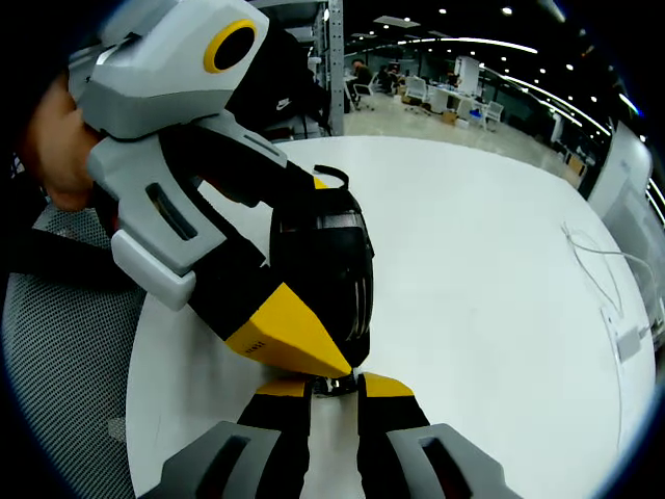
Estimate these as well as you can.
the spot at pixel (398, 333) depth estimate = 138 mm
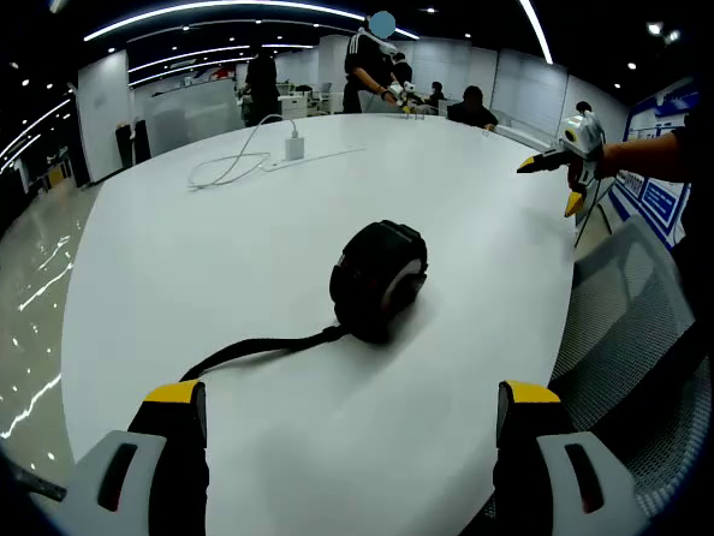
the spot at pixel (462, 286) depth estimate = 270 mm
